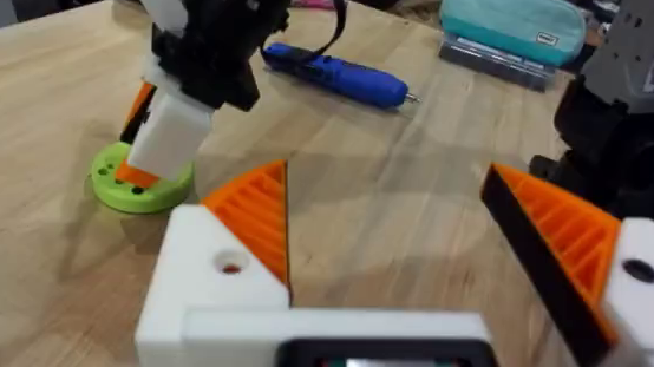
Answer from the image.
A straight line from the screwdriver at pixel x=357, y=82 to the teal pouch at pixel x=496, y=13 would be 36.8 centimeters long.
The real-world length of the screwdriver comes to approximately 23.0 centimeters.
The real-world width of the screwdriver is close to 4.3 centimeters.
